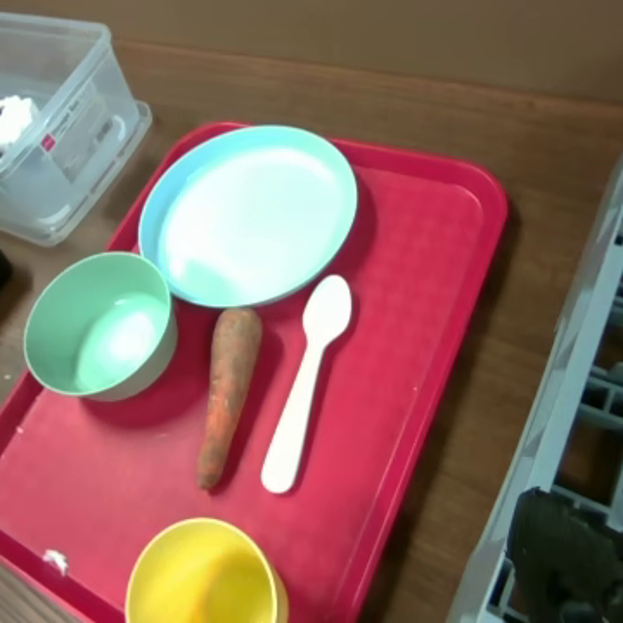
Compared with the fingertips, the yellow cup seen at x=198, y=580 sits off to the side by 2.6 centimeters left.
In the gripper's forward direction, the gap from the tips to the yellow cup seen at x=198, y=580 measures 14.5 centimeters.
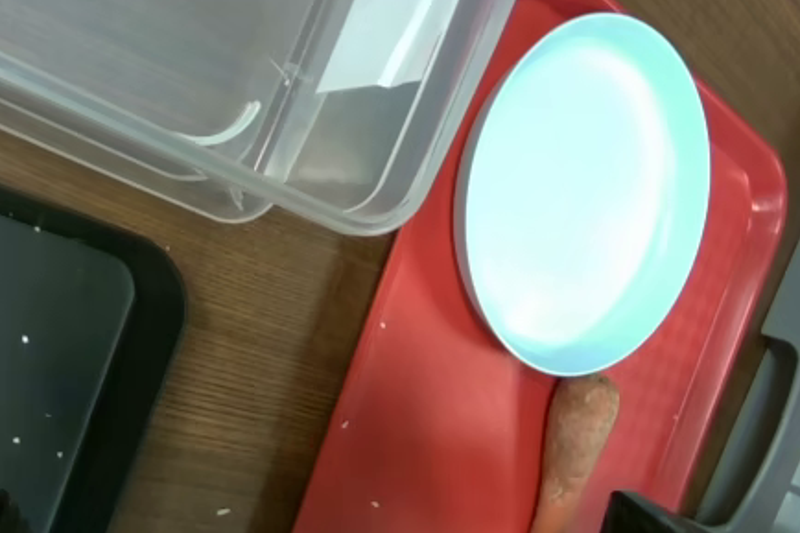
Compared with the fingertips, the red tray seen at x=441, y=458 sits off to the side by 6.8 centimeters right.
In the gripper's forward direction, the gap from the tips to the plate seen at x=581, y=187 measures 25.3 centimeters.
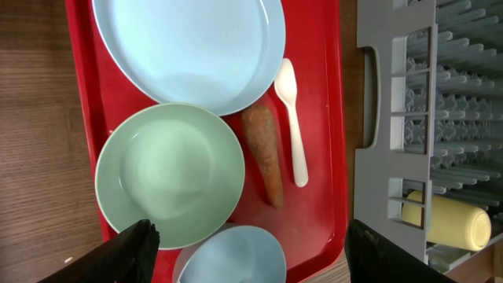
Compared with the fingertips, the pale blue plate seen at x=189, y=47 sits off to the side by 6.1 centimeters left.
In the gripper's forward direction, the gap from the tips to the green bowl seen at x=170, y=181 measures 13.3 centimeters.
